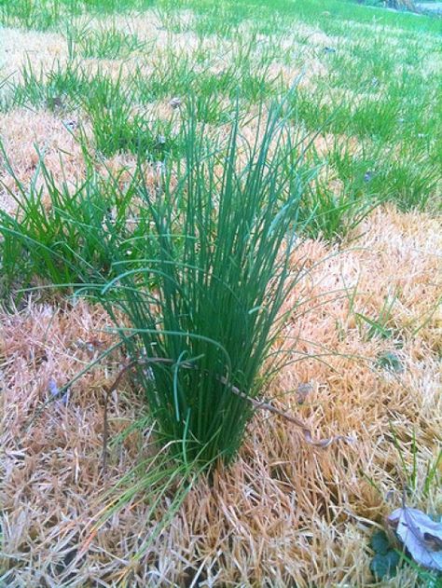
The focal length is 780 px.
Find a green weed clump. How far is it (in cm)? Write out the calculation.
Pixel: (210, 286)
Edges: (182, 457), (238, 121)
Size in the image = sqrt((238 - 182)^2 + (457 - 121)^2) = 341 px
Actual size: about 23.2 cm
Distance from the camera = focal length * actual size / size in the image = 780 * 23.2 / 341 = 53.1 cm
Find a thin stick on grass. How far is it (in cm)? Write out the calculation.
Pixel: (227, 385)
Edges: (106, 392), (352, 439)
Size in the image = sqrt((352 - 106)^2 + (439 - 392)^2) = 250 px
Actual size: about 18.3 cm
Distance from the camera = focal length * actual size / size in the image = 780 * 18.3 / 250 = 57.1 cm
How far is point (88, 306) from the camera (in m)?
0.713
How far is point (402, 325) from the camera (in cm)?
73.2
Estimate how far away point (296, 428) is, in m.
0.599
